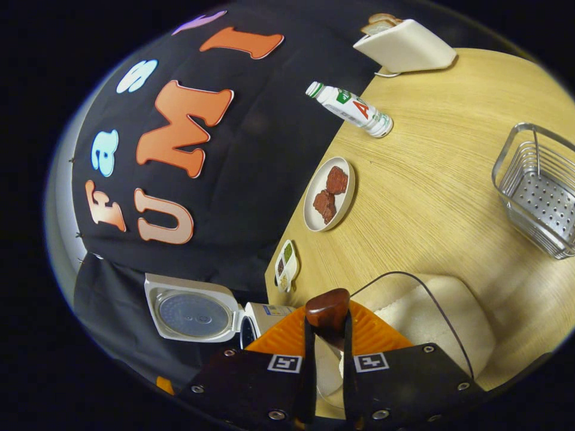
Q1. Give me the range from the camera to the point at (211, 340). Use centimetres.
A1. Roughly 39.6 cm

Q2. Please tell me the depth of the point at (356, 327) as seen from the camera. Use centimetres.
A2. Roughly 9.3 cm

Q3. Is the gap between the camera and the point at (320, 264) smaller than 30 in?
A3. Yes

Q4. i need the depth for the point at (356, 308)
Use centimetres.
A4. Roughly 11.7 cm

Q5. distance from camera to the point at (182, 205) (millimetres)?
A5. Roughly 732 mm

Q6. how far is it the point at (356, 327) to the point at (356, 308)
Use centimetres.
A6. Roughly 2.5 cm

